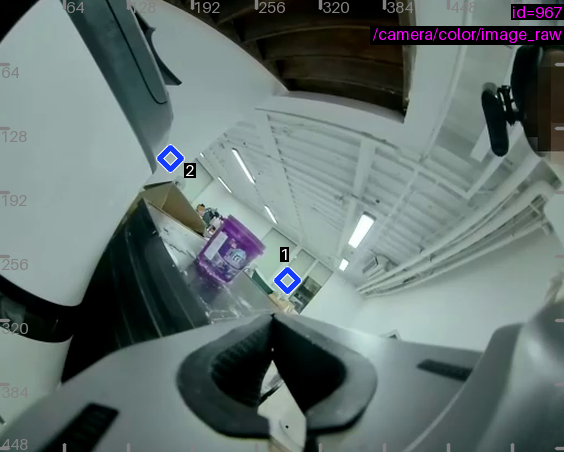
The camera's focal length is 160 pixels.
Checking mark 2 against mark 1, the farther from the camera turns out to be mark 1.
